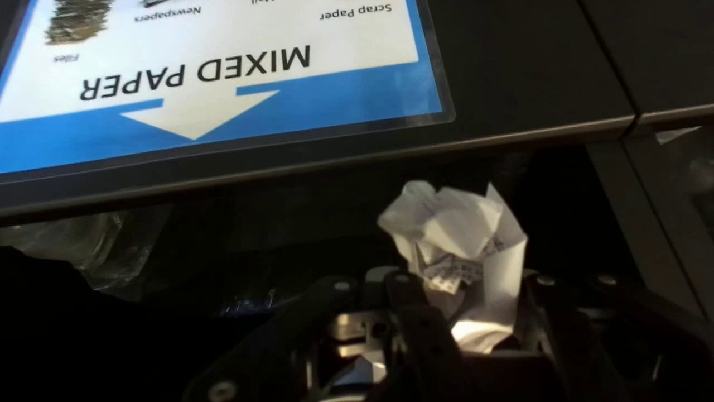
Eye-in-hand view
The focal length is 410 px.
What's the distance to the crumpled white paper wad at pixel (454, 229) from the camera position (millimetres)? 135
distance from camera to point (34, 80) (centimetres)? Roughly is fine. 28
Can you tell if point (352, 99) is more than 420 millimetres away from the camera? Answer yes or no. no
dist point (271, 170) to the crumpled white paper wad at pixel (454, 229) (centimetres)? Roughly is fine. 13
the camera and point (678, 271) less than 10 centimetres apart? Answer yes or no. no
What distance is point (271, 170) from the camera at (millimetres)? 229
